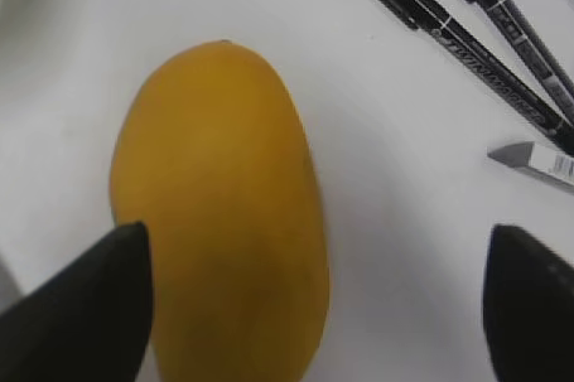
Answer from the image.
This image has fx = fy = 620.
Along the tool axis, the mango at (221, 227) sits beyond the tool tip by 0.06 m.
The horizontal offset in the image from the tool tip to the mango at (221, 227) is 0.03 m left.
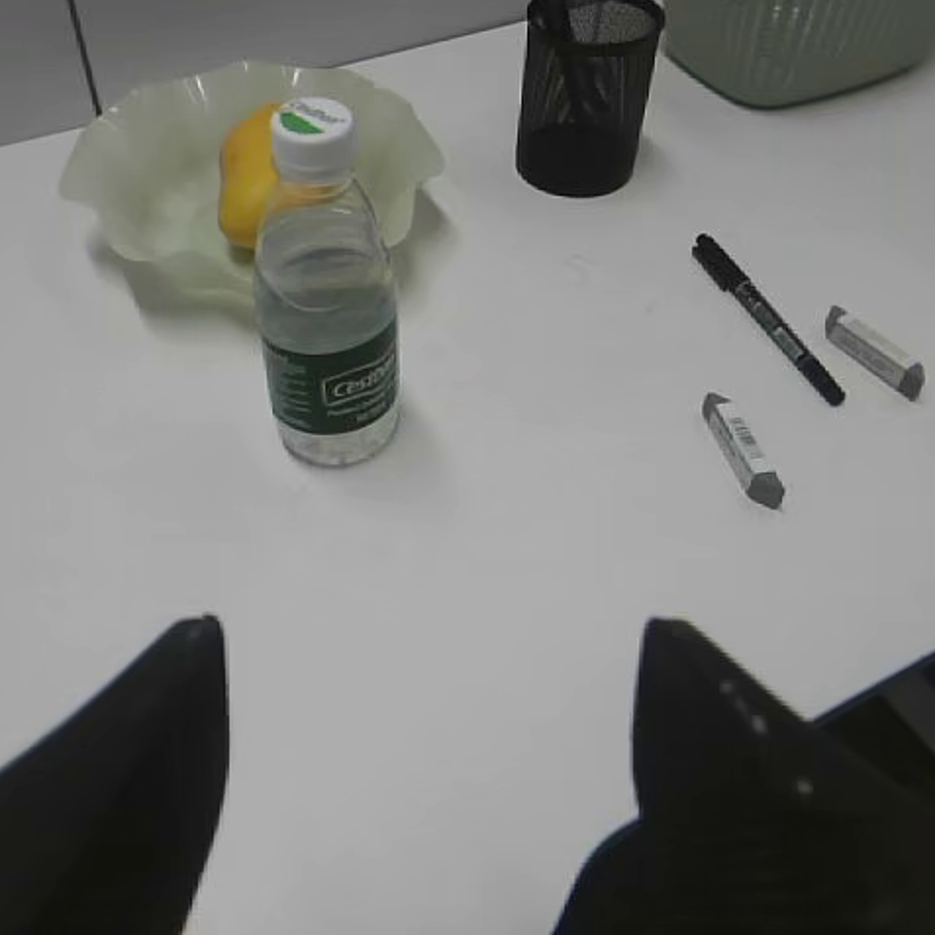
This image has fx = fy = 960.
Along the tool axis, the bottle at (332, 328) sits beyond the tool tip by 0.29 m.
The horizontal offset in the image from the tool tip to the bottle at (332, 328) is 0.04 m left.
